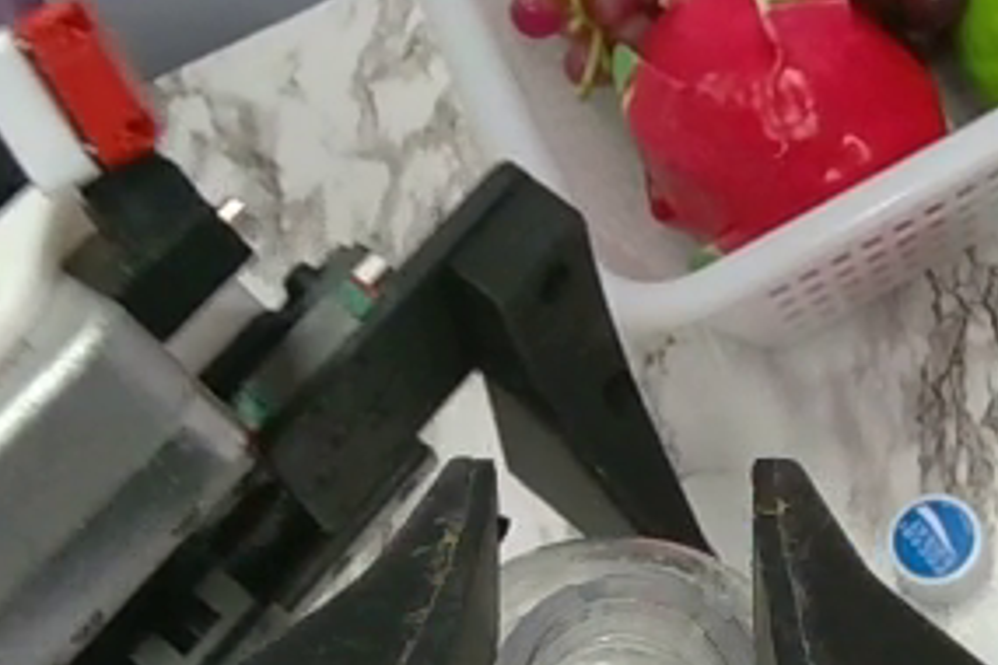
(1) Is the width of the small round whitish cap at <940, 551> smaller than 6.2 cm? Reply YES or NO.
Solution: YES.
(2) Considering only horizontal position, should the small round whitish cap at <940, 551> be moved right or left to be centred in the frame?
Solution: Left.
